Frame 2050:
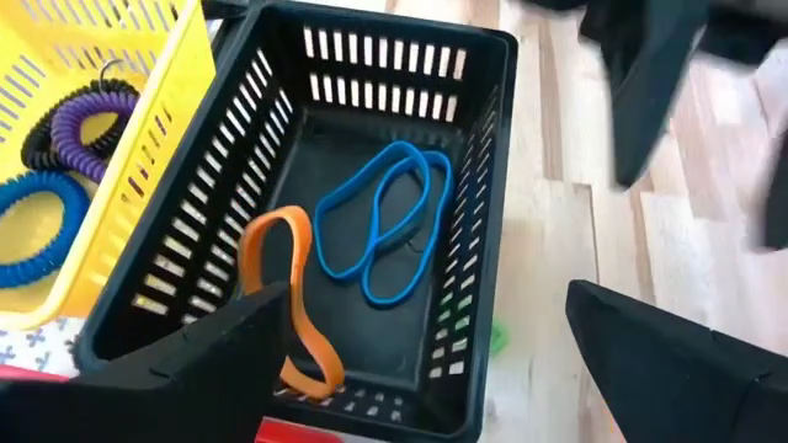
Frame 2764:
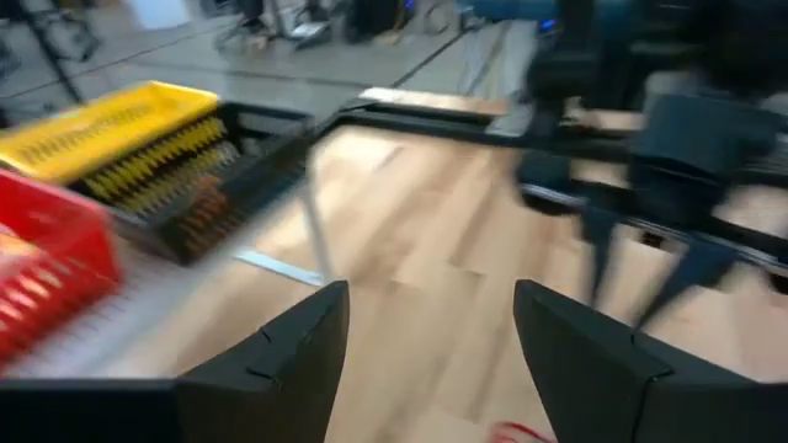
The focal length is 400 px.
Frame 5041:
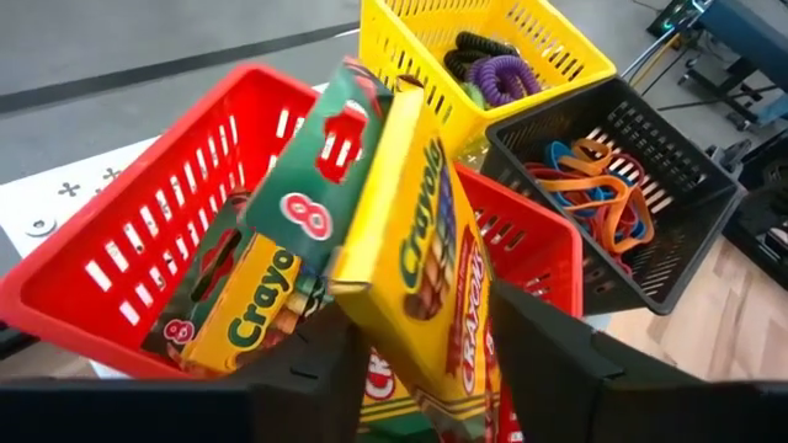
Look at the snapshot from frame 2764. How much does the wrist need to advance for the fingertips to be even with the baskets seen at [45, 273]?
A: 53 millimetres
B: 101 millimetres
B
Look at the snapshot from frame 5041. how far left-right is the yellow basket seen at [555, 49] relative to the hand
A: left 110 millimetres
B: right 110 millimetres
B
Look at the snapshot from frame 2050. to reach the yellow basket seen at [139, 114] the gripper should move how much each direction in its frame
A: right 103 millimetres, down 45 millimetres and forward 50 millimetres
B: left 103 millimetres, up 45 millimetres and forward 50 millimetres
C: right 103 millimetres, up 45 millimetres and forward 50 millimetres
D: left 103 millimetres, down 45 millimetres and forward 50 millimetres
B
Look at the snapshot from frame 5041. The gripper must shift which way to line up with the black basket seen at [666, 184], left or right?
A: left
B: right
B
